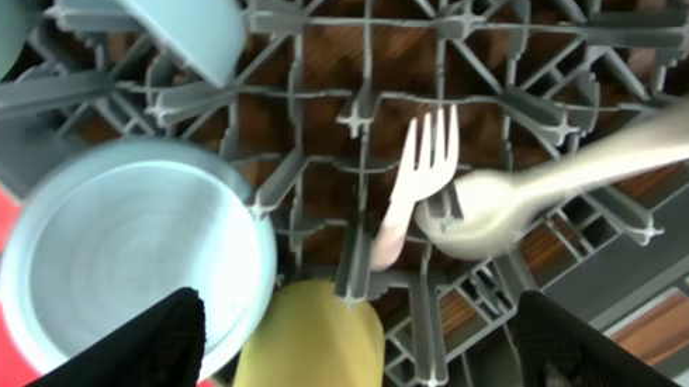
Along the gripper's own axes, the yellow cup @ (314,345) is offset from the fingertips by 22 millimetres to the left, 108 millimetres down and 86 millimetres forward.
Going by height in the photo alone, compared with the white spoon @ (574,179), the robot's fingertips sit lower.
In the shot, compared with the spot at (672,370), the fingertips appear higher.
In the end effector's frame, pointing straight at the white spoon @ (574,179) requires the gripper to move down.
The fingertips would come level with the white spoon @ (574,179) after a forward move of 129 millimetres.
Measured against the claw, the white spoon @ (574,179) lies right.
